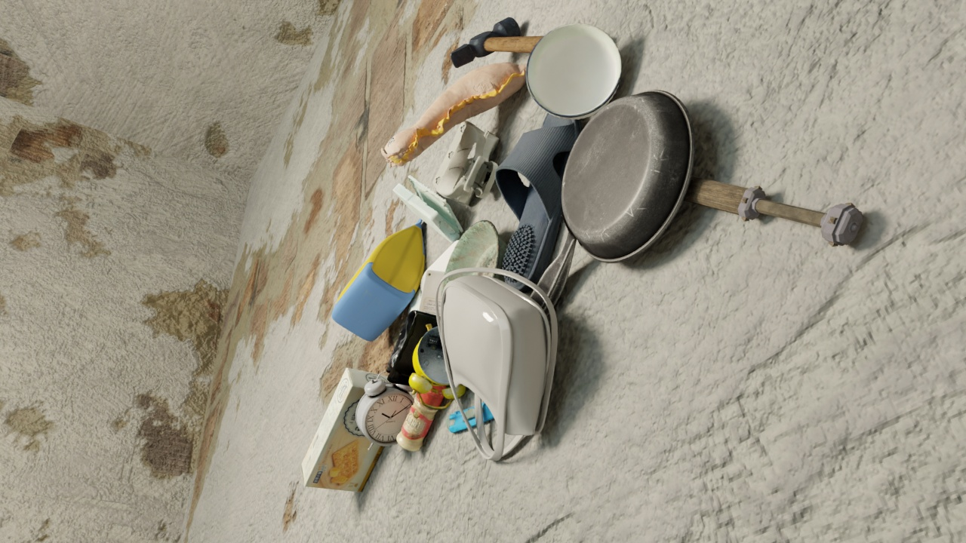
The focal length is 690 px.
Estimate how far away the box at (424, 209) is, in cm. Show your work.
Endpoints: (398, 184), (457, 240)
Real span ~ 14.2 cm
Span in pixels = sqrt((457 - 398)**2 + (240 - 184)**2) = 81 px
Depth = focal length * real span / span in pixels = 690 * 14.2 / 81 = 121.0 cm
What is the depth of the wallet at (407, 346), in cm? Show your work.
Endpoints: (424, 312), (395, 383)
Real span ~ 11.4 cm
Span in pixels = sqrt((424 - 395)**2 + (383 - 312)**2) = 77 px
Depth = focal length * real span / span in pixels = 690 * 11.4 / 77 = 102.2 cm
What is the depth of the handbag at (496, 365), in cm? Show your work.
Endpoints: (494, 267), (494, 461)
Real span ~ 23.6 cm
Span in pixels = 461 - 267 = 194 px
Depth = focal length * real span / span in pixels = 690 * 23.6 / 194 = 83.9 cm
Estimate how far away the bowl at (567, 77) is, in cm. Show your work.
Endpoints: (525, 71), (621, 71)
Real span ~ 12.1 cm
Span in pixels = 621 - 525 = 96 px
Depth = focal length * real span / span in pixels = 690 * 12.1 / 96 = 87.0 cm
